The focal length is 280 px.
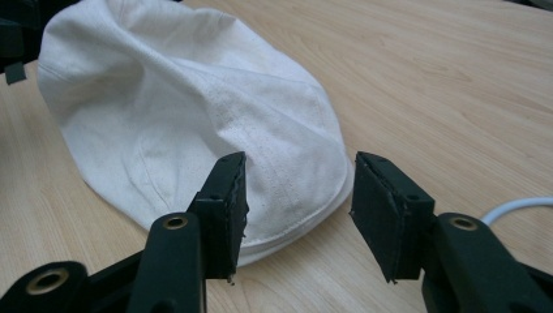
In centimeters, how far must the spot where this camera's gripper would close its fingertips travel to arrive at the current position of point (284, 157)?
4.5

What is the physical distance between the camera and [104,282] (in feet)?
0.20

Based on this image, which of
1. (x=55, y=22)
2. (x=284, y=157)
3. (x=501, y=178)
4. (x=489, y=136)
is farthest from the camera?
(x=489, y=136)

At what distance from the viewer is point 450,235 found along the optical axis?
6.2cm

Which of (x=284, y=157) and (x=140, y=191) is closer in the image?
(x=284, y=157)

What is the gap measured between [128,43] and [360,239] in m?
0.19

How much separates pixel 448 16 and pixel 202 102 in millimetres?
354

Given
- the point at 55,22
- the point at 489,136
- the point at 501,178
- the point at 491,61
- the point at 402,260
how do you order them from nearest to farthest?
1. the point at 402,260
2. the point at 55,22
3. the point at 501,178
4. the point at 489,136
5. the point at 491,61

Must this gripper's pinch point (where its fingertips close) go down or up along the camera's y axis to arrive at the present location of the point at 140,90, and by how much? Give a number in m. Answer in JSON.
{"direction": "up", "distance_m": 0.054}

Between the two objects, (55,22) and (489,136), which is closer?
(55,22)

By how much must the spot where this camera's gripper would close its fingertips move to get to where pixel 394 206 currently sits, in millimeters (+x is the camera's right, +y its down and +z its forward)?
(22, 7, -38)

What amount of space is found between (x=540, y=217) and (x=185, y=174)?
0.23 metres

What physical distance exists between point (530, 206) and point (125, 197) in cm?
27.9

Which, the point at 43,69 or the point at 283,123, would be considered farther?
the point at 43,69

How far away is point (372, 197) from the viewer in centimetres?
8.6

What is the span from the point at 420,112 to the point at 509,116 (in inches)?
2.83

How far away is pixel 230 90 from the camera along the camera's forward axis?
162 millimetres

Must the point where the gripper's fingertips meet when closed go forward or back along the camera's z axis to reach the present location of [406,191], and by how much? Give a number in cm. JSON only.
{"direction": "back", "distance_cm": 3.9}

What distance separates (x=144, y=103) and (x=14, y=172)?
151 mm

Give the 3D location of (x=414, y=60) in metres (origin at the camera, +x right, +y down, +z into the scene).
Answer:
(0.148, -0.103, 0.303)

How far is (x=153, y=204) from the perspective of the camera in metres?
0.19

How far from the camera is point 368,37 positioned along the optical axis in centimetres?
33.9

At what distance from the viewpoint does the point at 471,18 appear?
34.5cm

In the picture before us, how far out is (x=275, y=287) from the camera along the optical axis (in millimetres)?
171

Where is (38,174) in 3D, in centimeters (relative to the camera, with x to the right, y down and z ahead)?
(-20.7, 1.6, 24.5)

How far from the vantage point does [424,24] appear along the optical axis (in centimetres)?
34.7

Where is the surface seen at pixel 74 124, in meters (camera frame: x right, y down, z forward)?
(-0.164, -0.026, 0.230)
